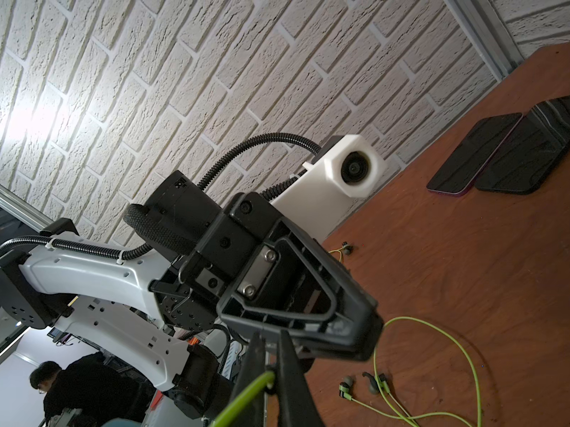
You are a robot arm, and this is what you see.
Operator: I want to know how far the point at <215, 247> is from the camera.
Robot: I'd say 15.0 cm.
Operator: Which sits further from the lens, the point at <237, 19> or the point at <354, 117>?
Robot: The point at <354, 117>.
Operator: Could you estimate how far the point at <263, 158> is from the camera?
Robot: 59.0 cm, roughly.
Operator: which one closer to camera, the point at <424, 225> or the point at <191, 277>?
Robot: The point at <191, 277> is closer to the camera.
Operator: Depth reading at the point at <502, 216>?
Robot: The depth is 30.1 cm.
